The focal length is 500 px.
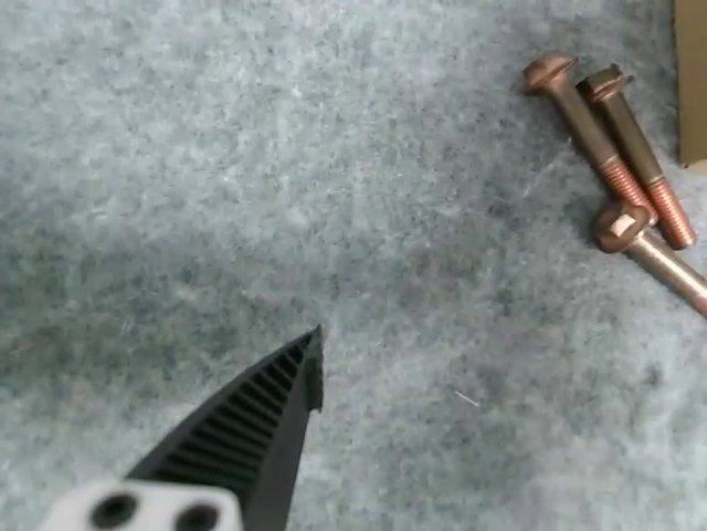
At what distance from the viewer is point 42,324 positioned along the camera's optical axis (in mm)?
141

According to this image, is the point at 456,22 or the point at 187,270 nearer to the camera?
the point at 187,270

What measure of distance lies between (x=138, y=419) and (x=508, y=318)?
121mm

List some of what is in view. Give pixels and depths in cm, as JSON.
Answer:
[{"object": "bolts", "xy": [598, 141], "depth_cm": 18.5}]

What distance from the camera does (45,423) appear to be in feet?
0.45

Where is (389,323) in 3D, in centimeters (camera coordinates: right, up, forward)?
(1.2, -1.9, 16.2)

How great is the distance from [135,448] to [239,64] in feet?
0.41

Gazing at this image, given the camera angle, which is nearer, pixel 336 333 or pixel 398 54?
pixel 336 333

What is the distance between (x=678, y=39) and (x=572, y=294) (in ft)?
0.41

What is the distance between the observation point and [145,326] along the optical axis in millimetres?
146

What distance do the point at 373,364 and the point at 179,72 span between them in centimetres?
11.4

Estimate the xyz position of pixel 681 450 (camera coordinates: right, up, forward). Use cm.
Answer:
(11.5, -6.5, 17.6)

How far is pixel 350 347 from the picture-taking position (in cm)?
15.8

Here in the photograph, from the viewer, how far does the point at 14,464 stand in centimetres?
13.4

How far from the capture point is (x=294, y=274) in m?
0.16

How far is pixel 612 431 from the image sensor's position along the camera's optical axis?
0.562 feet

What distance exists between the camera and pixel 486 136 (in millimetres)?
185
